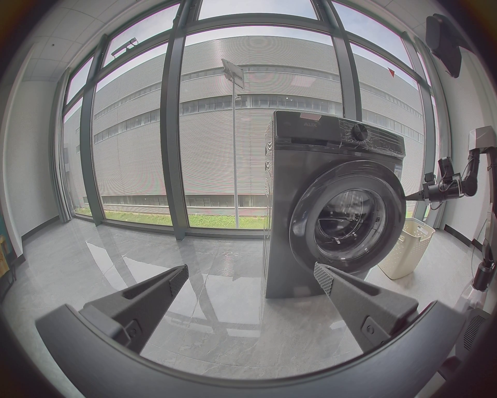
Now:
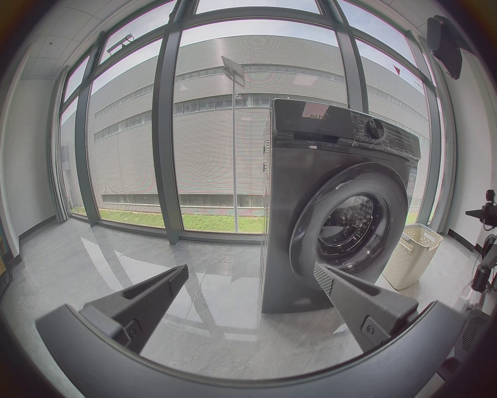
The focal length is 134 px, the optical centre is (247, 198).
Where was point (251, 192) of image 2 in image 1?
[252, 191]
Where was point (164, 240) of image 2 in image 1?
[171, 237]
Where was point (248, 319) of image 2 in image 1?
[252, 307]
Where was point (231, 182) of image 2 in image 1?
[232, 182]
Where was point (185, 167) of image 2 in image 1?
[187, 168]
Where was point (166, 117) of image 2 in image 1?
[173, 119]
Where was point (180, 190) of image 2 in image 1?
[184, 190]
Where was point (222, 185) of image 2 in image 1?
[223, 185]
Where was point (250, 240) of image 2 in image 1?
[253, 235]
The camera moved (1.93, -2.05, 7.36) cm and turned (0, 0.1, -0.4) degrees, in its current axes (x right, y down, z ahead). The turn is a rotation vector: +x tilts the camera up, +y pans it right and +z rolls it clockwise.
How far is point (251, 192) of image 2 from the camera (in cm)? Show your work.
Match in image 1: (252, 191)
Lens distortion: small
Without the rotation = (252, 191) rotated by (0, -0.1, 0.4) degrees = (252, 191)
Parallax in x = 252 − 251 = 1 px, too small to triangulate
Depth ≈ 102.0 cm
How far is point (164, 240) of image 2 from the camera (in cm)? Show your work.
Match in image 1: (171, 237)
Lens distortion: too large to triangulate
Depth ≈ 108.3 cm
